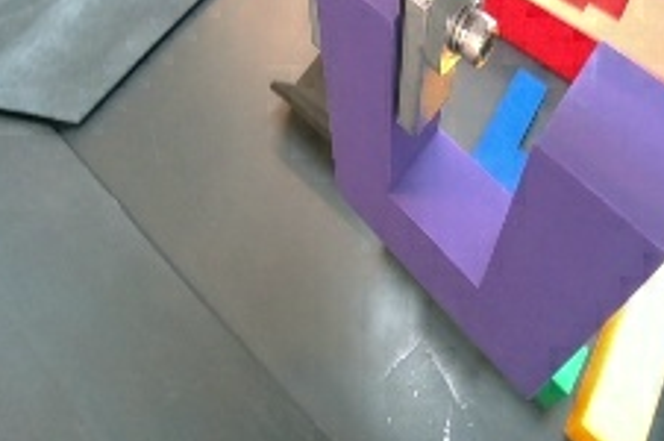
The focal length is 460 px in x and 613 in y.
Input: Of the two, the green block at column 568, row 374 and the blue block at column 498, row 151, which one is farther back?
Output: Between the green block at column 568, row 374 and the blue block at column 498, row 151, the one lying at greater depth is the blue block.
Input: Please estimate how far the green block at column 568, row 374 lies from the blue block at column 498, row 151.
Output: Measured point to point, the green block at column 568, row 374 and the blue block at column 498, row 151 are 150 mm apart.
